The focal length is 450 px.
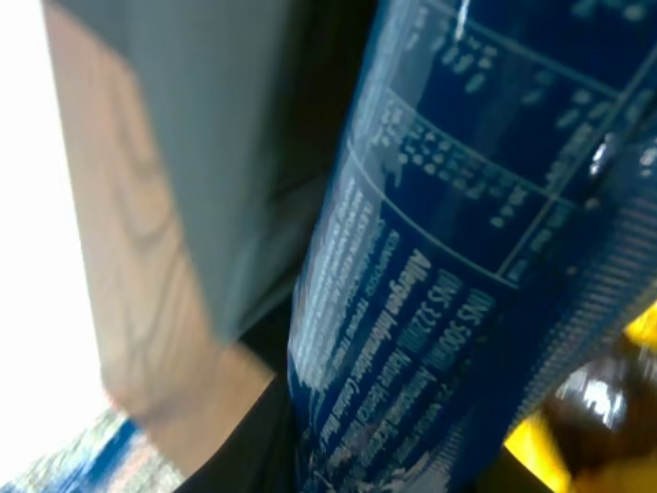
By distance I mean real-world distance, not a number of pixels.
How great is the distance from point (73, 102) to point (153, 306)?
187mm

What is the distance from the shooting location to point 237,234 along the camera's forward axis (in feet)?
0.43

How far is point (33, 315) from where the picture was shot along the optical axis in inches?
20.06

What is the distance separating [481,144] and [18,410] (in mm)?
759

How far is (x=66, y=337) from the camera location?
1.922 ft

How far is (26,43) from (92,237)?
184mm

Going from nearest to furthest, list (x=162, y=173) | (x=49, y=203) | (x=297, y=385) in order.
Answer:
(x=297, y=385)
(x=162, y=173)
(x=49, y=203)

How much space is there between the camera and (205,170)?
148 mm

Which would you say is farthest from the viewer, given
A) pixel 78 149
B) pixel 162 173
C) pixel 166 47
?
pixel 78 149

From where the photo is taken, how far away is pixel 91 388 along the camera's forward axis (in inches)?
29.31

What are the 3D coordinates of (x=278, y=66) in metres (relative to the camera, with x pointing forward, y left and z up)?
(0.091, 0.010, 0.037)

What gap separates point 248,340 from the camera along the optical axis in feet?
0.55

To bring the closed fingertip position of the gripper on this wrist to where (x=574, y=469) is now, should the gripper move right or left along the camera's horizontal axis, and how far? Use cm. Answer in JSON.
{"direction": "right", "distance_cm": 6.0}

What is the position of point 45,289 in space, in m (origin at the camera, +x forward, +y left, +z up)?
(0.493, 0.299, -0.046)

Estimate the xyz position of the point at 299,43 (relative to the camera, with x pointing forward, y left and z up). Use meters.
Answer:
(0.085, 0.005, 0.039)

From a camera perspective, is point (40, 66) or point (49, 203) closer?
point (40, 66)

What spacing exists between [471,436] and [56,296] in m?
0.56

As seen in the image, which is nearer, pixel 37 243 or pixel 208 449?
pixel 37 243

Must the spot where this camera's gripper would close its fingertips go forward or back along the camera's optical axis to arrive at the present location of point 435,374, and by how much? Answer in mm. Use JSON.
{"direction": "back", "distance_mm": 38}

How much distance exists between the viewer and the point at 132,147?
0.31 m

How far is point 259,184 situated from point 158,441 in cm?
70.3

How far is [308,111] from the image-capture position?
3.83 inches

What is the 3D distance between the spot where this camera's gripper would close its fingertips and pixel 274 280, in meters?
0.06

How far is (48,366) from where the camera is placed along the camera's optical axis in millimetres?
606

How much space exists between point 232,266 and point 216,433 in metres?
0.42

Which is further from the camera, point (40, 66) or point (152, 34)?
point (40, 66)

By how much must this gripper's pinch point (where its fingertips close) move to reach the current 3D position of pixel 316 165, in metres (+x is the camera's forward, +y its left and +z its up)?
(0.018, 0.010, 0.055)
